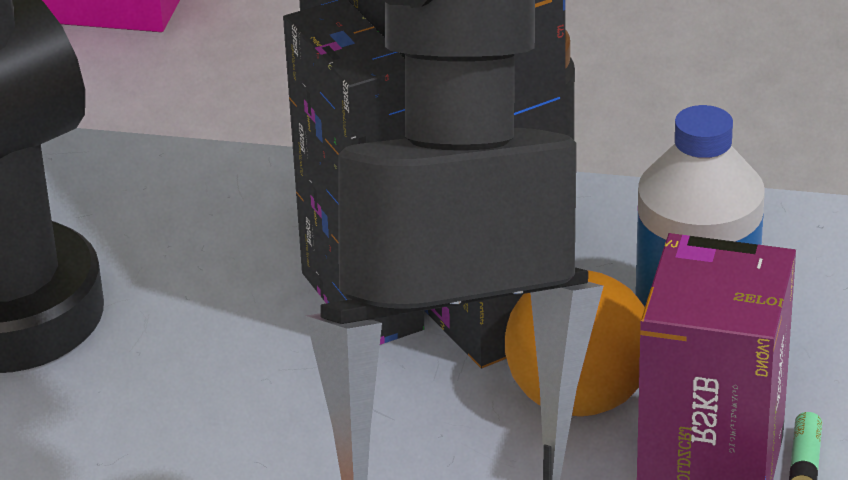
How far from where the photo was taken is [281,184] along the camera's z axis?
1.53 meters

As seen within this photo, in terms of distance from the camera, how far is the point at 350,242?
1.06 m

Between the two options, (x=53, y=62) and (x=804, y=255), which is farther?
(x=804, y=255)

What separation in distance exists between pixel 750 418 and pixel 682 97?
1.99 m

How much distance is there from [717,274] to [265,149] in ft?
1.33

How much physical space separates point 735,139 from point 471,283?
6.857ft

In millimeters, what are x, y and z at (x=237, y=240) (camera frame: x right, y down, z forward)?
(-109, 0, 1489)

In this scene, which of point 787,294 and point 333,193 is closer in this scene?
point 787,294

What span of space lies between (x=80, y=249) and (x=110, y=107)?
5.945 feet

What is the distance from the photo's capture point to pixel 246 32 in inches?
132.11

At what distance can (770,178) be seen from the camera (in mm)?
3049

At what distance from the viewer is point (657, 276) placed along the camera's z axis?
124.5cm

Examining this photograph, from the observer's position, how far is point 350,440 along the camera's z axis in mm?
1064

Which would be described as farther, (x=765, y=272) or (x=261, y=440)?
(x=261, y=440)

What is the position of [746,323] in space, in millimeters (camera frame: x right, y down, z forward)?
(154, 40, 1213)

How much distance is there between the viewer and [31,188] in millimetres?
1364

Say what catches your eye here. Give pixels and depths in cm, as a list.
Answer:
- box (714,361): 122.2 cm

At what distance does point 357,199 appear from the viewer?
1.05 metres
